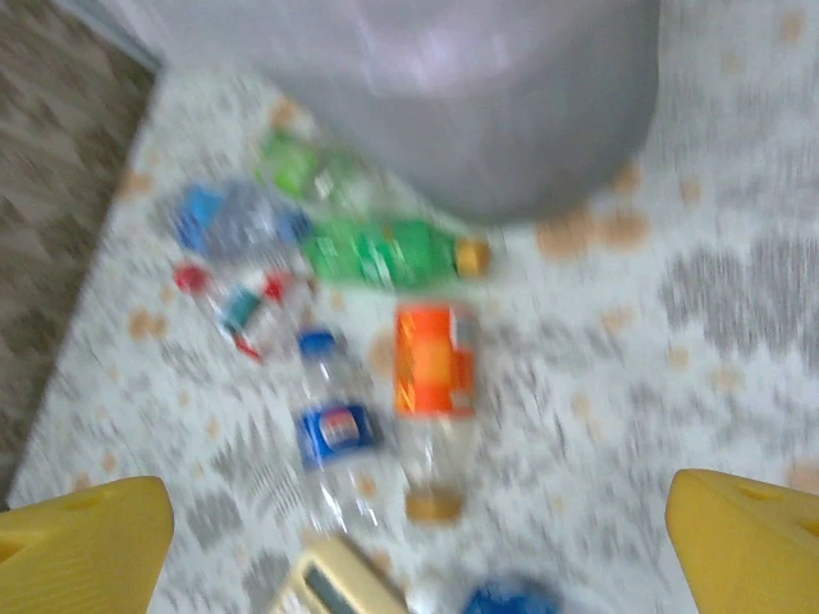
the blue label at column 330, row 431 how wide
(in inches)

The breadth of the blue label at column 330, row 431 is about 1.4 inches.

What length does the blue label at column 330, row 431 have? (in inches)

Based on the photo, the length of the blue label at column 330, row 431 is estimated at 2.2 inches.

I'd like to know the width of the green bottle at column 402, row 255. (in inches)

The physical width of the green bottle at column 402, row 255 comes out to 2.1 inches.

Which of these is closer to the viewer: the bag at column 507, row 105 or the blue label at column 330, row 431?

Between the bag at column 507, row 105 and the blue label at column 330, row 431, the one closer to the camera is the bag.

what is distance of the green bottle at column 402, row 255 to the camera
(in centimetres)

Seen from the camera, the green bottle at column 402, row 255 lies at a depth of 37.8 centimetres.

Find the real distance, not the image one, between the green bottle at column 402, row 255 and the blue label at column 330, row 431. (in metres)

The 3D distance between the green bottle at column 402, row 255 and the blue label at column 330, row 431 comes to 0.141 metres.

